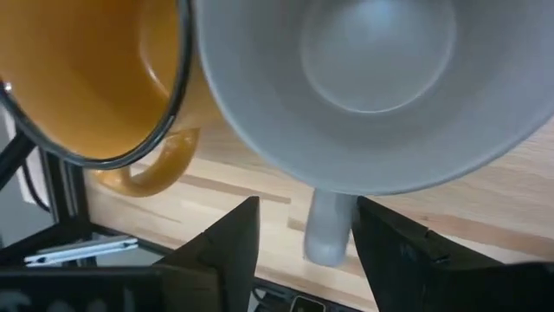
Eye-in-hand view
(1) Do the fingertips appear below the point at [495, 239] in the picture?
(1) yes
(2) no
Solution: 2
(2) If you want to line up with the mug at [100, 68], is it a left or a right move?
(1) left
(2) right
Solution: 1
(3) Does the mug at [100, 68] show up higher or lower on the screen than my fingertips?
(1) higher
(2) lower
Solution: 1
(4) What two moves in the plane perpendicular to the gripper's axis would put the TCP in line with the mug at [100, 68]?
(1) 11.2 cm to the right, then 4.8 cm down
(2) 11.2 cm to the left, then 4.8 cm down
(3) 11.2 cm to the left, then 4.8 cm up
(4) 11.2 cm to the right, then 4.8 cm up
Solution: 3
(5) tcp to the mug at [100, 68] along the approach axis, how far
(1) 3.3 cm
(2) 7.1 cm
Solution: 2
